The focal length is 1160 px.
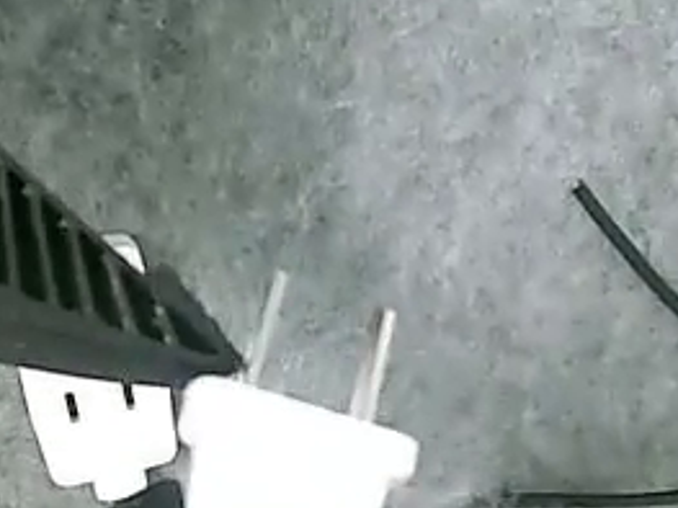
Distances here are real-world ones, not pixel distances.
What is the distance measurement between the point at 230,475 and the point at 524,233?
17.0 centimetres

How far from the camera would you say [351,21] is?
26.1 cm

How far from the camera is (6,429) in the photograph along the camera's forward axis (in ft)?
0.844

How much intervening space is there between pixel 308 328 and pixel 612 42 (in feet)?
0.320

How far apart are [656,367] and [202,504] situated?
0.645 ft

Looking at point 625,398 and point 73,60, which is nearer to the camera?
point 73,60

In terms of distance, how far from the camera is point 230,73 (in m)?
0.256

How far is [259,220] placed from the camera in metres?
0.263

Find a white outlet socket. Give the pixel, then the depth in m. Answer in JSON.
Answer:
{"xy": [88, 431], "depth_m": 0.244}

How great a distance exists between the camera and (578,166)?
280mm

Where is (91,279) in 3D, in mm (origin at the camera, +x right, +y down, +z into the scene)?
(-24, 3, 113)

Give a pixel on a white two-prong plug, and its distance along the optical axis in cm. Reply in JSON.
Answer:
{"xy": [264, 478], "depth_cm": 12.2}

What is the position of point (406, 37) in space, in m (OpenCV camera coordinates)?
(0.015, -0.048, 0.264)

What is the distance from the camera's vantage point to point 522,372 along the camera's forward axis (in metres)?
0.285

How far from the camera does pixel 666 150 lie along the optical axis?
285 mm

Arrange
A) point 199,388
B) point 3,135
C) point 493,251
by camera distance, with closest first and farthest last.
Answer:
point 199,388, point 3,135, point 493,251

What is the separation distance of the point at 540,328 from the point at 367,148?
63 millimetres

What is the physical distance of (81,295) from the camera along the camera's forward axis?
0.108 metres

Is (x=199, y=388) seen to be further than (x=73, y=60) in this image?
No
